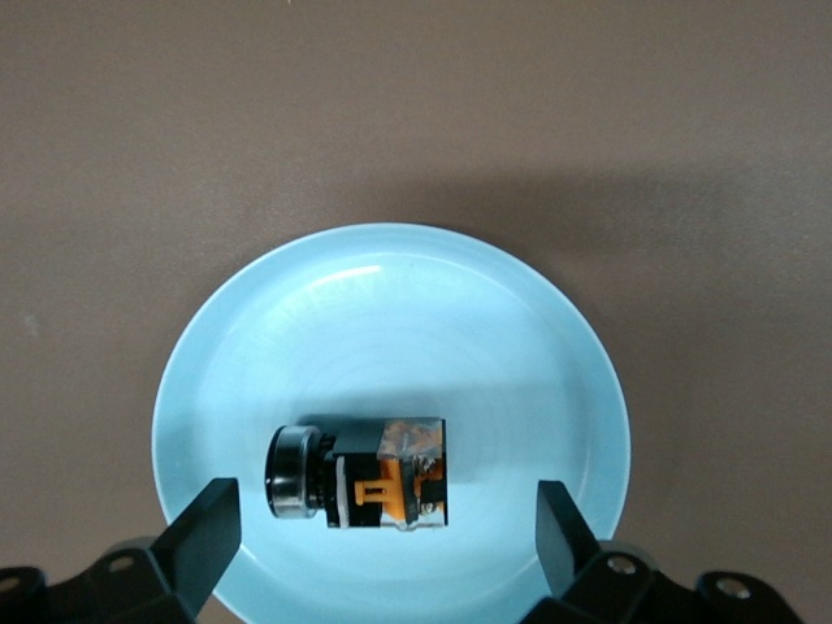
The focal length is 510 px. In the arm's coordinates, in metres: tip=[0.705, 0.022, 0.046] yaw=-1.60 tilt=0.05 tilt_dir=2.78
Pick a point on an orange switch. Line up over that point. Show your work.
Orange switch: at (363, 473)
Going straight down, the gripper lands at: (391, 488)
Gap right in the picture ≈ -0.010 m
Gap up in the picture ≈ 0.005 m
Picture right, in the arm's axes = (cos(yaw), sin(yaw)) = (cos(-1.60), sin(-1.60)) = (-0.029, -1.000)
Picture up, in the arm's axes = (-sin(yaw), cos(yaw)) = (1.000, -0.029)
Move = gap right × picture right + gap up × picture up = -0.010 × (-0.029, -1.000) + 0.005 × (1.000, -0.029) = (0.005, 0.010) m
Target = tip + move = (0.705, 0.022) + (0.005, 0.010) = (0.710, 0.032) m
Distance to move = √(0.005² + 0.010²) = 0.011 m
Lined up already (within 0.02 m)? 0.011 < 0.02, so yes
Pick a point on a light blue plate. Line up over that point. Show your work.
Light blue plate: at (390, 260)
Going straight down, the gripper lands at: (391, 488)
Gap right in the picture ≈ 0.000 m
Gap up in the picture ≈ 0.079 m
Picture right, in the arm's axes = (cos(yaw), sin(yaw)) = (cos(-1.60), sin(-1.60)) = (-0.029, -1.000)
Picture up, in the arm's axes = (-sin(yaw), cos(yaw)) = (1.000, -0.029)
Move = gap right × picture right + gap up × picture up = 0.000 × (-0.029, -1.000) + 0.079 × (1.000, -0.029) = (0.079, -0.002) m
Target = tip + move = (0.705, 0.022) + (0.079, -0.002) = (0.784, 0.020) m
Distance to move = √(0.079² + (-0.002)²) = 0.079 m
Lined up already (within 0.02 m)? 0.079 ≥ 0.02, so no
